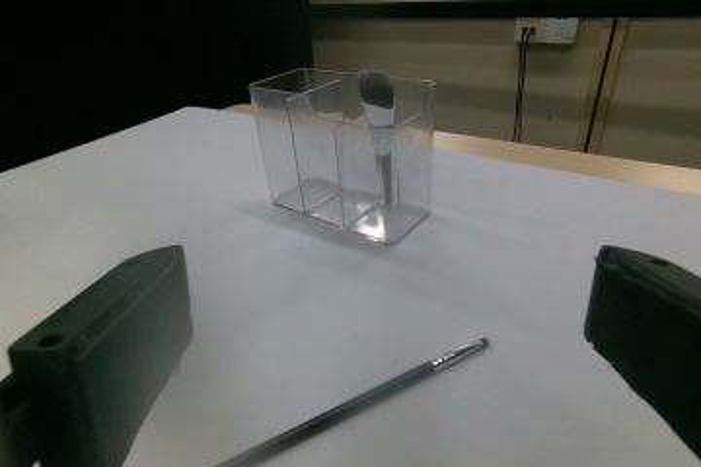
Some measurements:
| Euclidean distance the organizer @ (347, 158) to the thin brush @ (367, 399) | 15.2 centimetres. |
| the thin brush depth estimate | 19.5 centimetres. |
| the organizer real width | 13.2 centimetres. |
| distance camera to the organizer | 28.0 centimetres. |
